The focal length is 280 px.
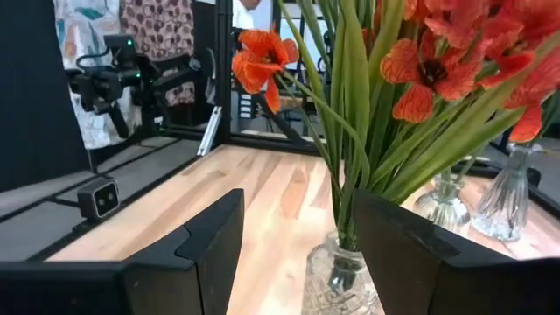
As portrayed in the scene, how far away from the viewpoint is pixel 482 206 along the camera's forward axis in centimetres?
45.3

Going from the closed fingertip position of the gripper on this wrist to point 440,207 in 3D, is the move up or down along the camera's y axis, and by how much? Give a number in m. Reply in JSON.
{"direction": "down", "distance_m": 0.042}

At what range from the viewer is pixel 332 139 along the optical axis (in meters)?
0.17

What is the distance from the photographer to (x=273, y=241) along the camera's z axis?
40.0cm

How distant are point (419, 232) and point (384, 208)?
1.6 cm

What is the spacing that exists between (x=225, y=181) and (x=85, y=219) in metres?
0.24

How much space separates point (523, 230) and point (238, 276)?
1.529ft

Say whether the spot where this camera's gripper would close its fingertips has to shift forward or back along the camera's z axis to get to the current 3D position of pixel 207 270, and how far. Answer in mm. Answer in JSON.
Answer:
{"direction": "back", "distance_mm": 44}

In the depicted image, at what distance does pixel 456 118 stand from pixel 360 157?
47 millimetres

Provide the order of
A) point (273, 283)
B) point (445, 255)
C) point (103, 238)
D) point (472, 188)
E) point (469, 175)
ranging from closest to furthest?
point (445, 255) → point (273, 283) → point (103, 238) → point (472, 188) → point (469, 175)

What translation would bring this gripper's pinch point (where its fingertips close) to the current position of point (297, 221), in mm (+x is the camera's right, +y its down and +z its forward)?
(20, 88, 343)

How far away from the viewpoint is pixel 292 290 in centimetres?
31.8

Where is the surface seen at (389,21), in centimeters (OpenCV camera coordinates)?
(4.7, -5.6, 11.9)

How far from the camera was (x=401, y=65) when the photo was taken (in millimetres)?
116

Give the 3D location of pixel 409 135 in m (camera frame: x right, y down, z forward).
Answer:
(0.064, -0.010, 0.139)

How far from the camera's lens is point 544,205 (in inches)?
21.28

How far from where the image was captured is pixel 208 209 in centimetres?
8.5

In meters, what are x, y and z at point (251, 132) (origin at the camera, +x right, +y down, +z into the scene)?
(-0.083, -0.069, 0.884)

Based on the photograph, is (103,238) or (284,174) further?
(284,174)

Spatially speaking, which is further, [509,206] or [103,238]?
[509,206]

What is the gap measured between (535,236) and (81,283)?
607 mm

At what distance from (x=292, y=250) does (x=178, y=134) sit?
601mm

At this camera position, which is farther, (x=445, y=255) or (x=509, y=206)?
(x=509, y=206)

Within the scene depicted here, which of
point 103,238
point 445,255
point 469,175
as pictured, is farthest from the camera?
point 469,175

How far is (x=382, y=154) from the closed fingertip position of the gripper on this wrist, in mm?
65

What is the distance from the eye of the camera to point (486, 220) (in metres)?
0.44

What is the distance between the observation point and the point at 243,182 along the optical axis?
0.58m
